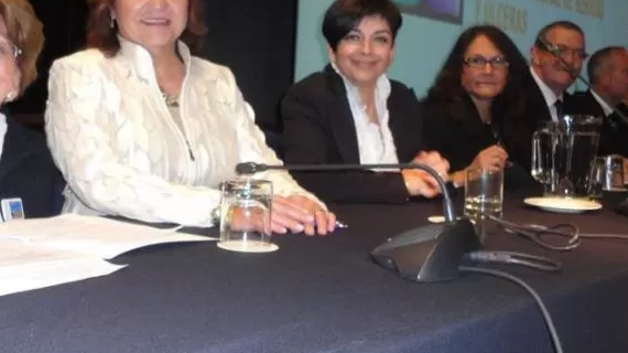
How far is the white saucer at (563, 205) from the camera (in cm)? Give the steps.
Edge pixels: (523, 202), (602, 206)
Actual span across the line of sight ≈ 16.7 cm
Apparent span = √((602 - 523)² + (206 - 202)²) = 79 px
Focal length ≈ 820 px
Distance from the camera = focal length · actual span / apparent span = 820 · 16.7 / 79 = 173.3 cm
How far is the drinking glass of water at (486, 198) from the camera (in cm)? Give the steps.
Edge pixels: (485, 171), (483, 234)
Actual span across the line of sight ≈ 11.9 cm
Apparent span = √((485 - 483)² + (234 - 171)²) = 63 px
Distance from the camera = focal length · actual span / apparent span = 820 · 11.9 / 63 = 154.9 cm
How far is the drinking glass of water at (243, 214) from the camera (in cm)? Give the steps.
Edge pixels: (247, 175), (247, 252)
Actual span across the line of sight ≈ 11.0 cm
Apparent span = 252 - 175 = 77 px
Distance from the camera = focal length · actual span / apparent span = 820 · 11.0 / 77 = 117.1 cm
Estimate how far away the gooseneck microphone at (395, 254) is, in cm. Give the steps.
Edge pixels: (253, 162), (437, 281)
Actual span across the line of sight ≈ 26.0 cm
Apparent span = √((437 - 253)² + (281 - 162)²) = 219 px
Distance from the camera = focal length · actual span / apparent span = 820 · 26.0 / 219 = 97.4 cm
